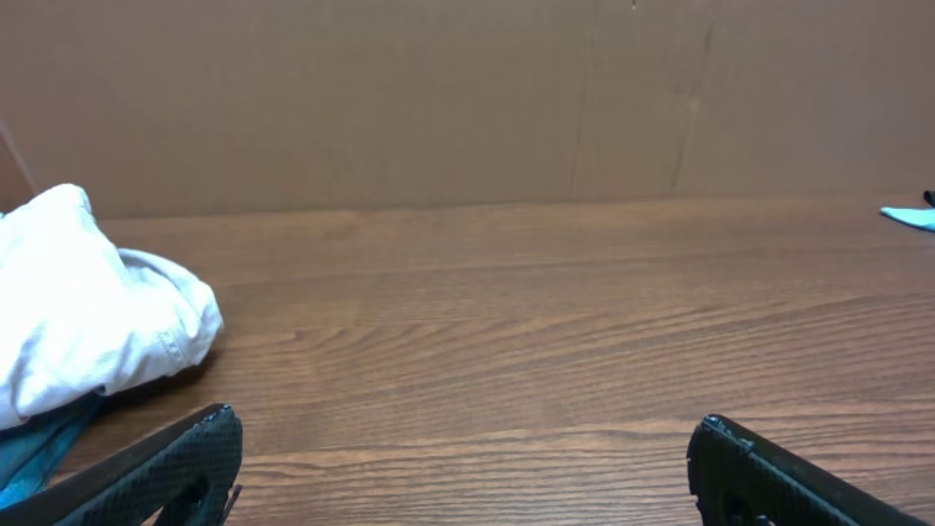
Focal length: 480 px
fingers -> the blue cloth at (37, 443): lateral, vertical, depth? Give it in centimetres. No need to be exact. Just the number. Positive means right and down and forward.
[-25, 14, 13]
